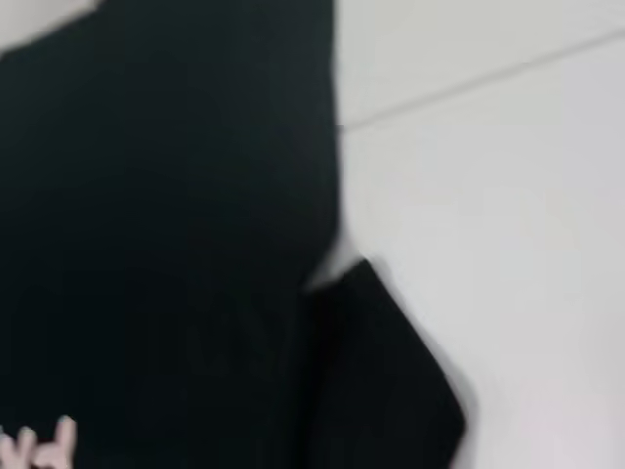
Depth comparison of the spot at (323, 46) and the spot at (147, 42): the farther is the spot at (147, 42).
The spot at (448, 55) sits 37.9 centimetres from the camera.
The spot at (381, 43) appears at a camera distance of 41.5 centimetres.
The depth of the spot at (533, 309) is 27.6 centimetres.
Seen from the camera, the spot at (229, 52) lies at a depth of 49.7 centimetres.
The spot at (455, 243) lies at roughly 31.2 centimetres from the camera.
